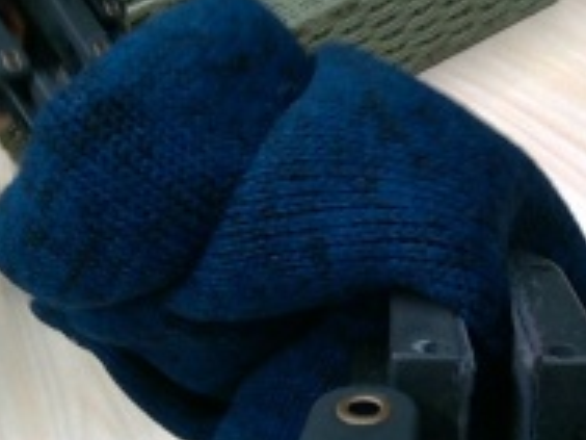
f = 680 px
point (338, 260) camera distance (mm):
93
the blue knit @ (257, 188) camera depth (mm):
104
shallower of point (531, 138) and point (60, 10):
point (60, 10)
